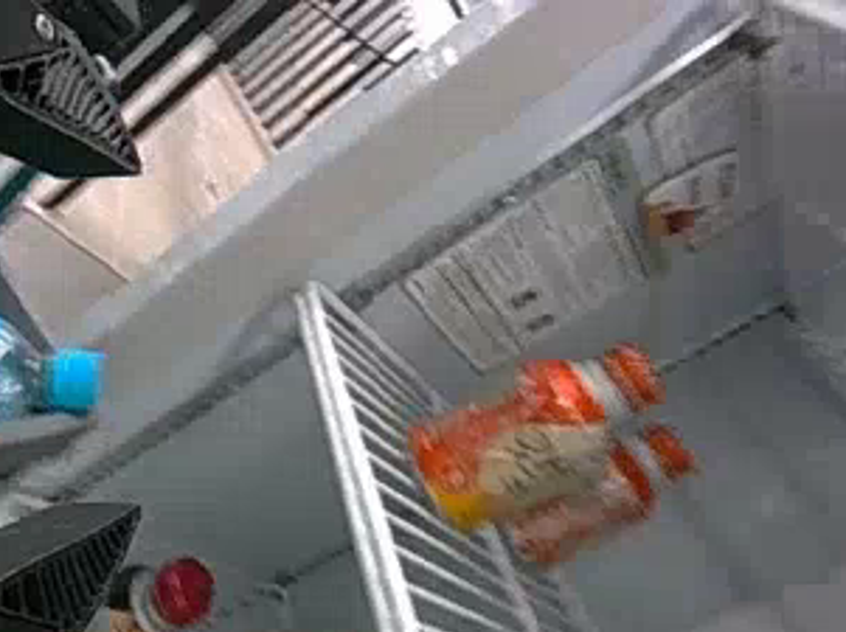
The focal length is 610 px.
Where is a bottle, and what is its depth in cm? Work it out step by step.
Pixel: (510, 456)
Opposite edges: (423, 474), (661, 389)
Span in the image = sqrt((661 - 423)^2 + (474 - 389)^2) = 253 px
Actual span: about 12.7 cm
Distance = focal length * actual span / span in the image = 610 * 12.7 / 253 = 30.6 cm
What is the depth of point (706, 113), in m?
0.367
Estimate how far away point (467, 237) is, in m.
0.393
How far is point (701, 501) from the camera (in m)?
0.503
